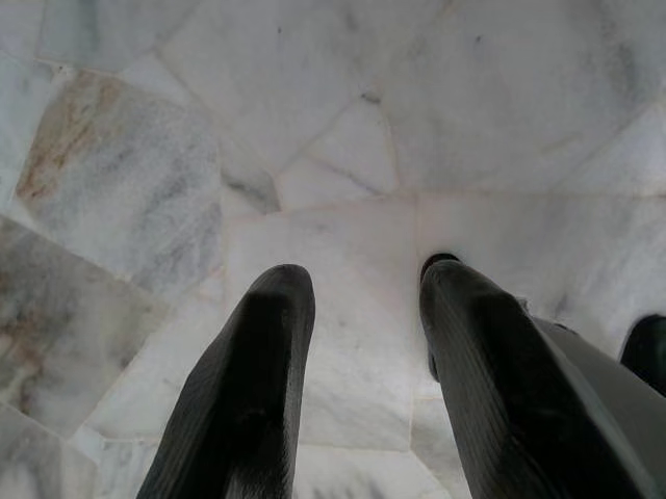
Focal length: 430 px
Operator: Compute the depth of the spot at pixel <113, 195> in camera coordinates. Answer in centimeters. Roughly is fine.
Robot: Its depth is about 76 centimeters.
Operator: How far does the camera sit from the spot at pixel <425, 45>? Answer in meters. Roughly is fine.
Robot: Close to 0.66 meters.
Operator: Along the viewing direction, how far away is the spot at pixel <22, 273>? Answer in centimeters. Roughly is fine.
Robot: I'd say 80 centimeters.
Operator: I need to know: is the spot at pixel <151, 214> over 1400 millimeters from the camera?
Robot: nope
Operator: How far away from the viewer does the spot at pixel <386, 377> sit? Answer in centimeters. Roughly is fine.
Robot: Roughly 68 centimeters.
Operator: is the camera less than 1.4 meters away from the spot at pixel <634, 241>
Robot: yep
